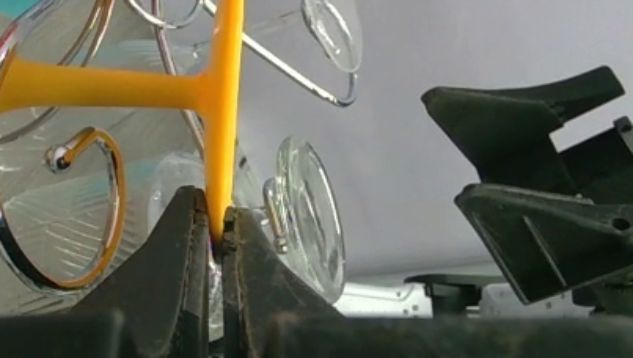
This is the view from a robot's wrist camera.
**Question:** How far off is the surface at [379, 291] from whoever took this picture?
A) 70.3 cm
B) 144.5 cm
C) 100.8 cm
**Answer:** A) 70.3 cm

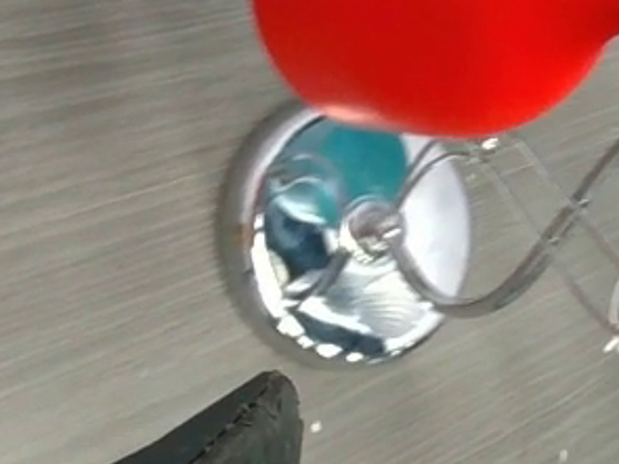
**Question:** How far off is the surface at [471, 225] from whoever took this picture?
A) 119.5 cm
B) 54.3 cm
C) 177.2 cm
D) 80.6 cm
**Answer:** B) 54.3 cm

